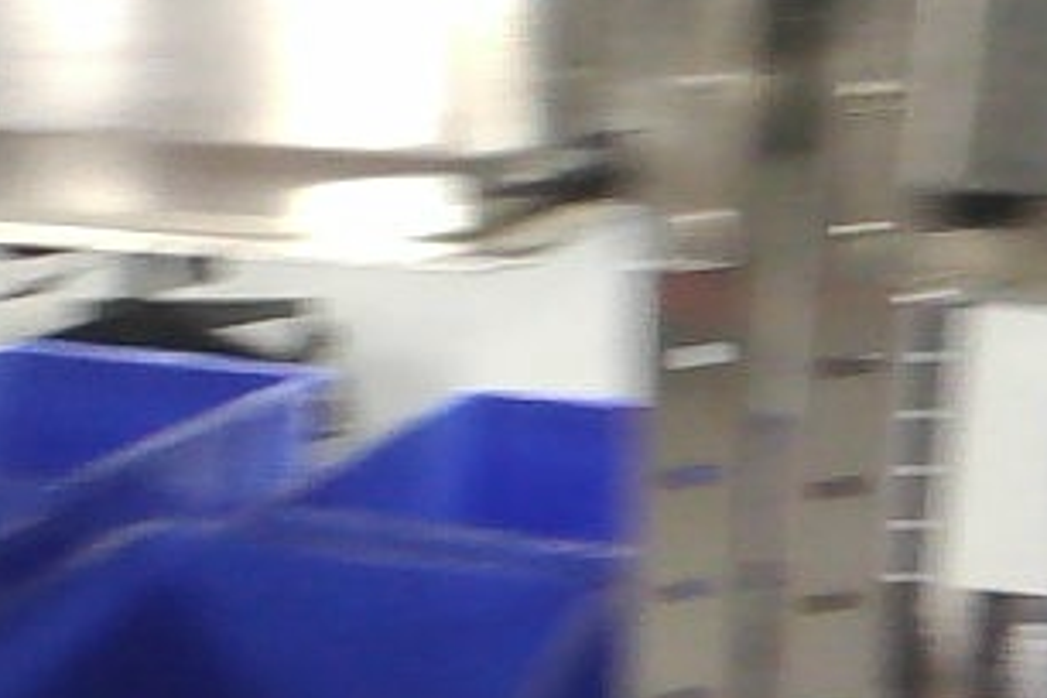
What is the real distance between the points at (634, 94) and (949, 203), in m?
0.119
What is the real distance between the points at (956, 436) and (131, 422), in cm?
125.4
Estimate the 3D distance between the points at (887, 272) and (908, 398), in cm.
4.9
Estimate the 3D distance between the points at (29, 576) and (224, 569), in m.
0.131
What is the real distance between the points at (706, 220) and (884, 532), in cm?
14.0
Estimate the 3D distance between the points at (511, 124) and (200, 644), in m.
0.771
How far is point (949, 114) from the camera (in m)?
0.587
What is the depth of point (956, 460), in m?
0.636
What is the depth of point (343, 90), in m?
0.499
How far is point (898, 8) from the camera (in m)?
0.580
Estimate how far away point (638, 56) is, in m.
0.605
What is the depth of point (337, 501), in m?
1.202
